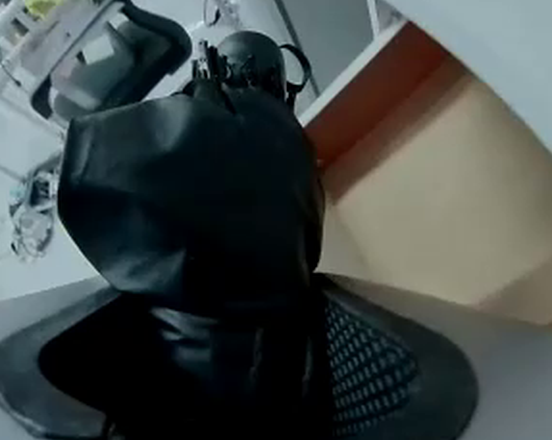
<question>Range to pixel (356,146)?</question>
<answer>about 37 centimeters</answer>
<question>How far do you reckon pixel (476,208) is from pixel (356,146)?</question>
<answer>about 16 centimeters</answer>
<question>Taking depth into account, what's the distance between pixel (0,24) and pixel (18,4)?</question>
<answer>about 26 centimeters</answer>
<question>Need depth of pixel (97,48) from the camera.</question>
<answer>about 55 centimeters</answer>
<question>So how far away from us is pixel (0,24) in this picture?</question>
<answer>about 83 centimeters</answer>
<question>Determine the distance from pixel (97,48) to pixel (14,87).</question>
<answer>about 91 centimeters</answer>
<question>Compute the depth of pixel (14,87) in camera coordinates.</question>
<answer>about 94 centimeters</answer>
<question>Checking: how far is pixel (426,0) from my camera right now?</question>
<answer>about 8 centimeters</answer>
